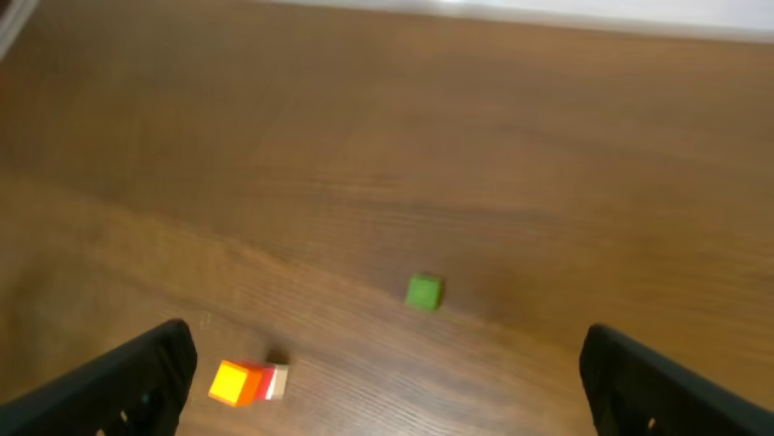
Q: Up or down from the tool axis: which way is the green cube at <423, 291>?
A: It's down in the gripper's frame.
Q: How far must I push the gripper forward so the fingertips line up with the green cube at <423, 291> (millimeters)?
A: That'd be 219mm.
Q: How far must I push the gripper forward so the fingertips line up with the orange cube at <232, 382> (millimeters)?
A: That'd be 140mm.
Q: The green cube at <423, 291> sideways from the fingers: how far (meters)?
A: 0.031m right, roughly.
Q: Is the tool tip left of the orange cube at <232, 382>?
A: no
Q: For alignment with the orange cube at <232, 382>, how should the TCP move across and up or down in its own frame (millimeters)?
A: Go 124mm left and 186mm down.
